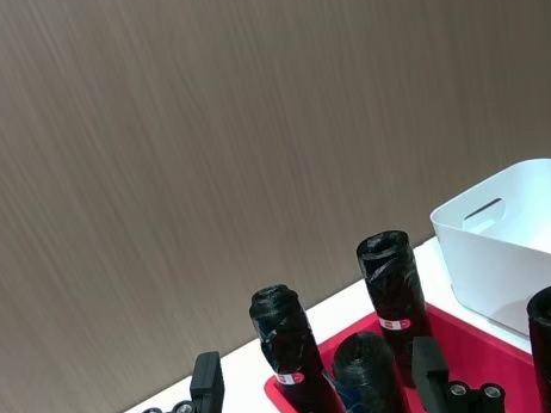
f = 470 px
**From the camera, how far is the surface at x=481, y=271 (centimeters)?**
It's roughly 47.4 cm from the lens.

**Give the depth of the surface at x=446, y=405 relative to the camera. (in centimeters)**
Depth: 15.1 cm.

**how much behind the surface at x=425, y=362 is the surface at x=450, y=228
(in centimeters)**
It's 32.4 cm farther away.

